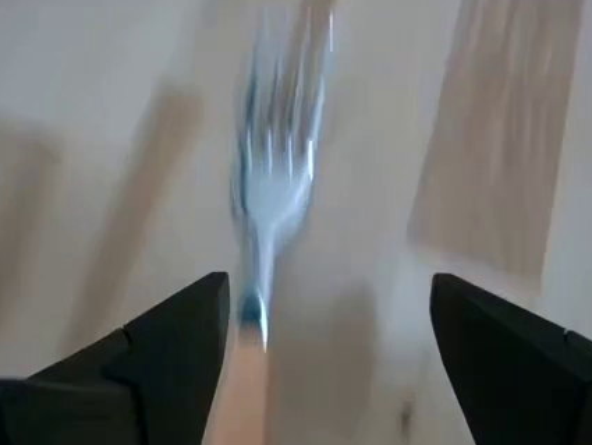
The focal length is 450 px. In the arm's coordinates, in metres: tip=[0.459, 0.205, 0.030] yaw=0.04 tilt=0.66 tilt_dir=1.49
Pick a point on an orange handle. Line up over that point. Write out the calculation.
Orange handle: pixel (243, 360)
Spot straight below the gripper: (317, 304)
Error right in the picture ~ -0.022 m
Error up in the picture ~ -0.016 m
Picture right, in the arm's axes = (cos(yaw), sin(yaw)) = (cos(0.04), sin(0.04)) = (0.999, 0.040)
Picture up, in the arm's axes = (-sin(yaw), cos(yaw)) = (-0.040, 0.999)
Move = error right * picture right + error up * picture up = -0.022 * (0.999, 0.040) + (-0.016) * (-0.040, 0.999) = (-0.021, -0.017) m
Goal = tip + move = (0.459, 0.205) + (-0.021, -0.017) = (0.438, 0.188) m
Length of the move = sqrt((-0.021)**2 + (-0.017)**2) = 0.027 m
Lined up before moving (within 0.02 m)? 0.027 >= 0.02, so no
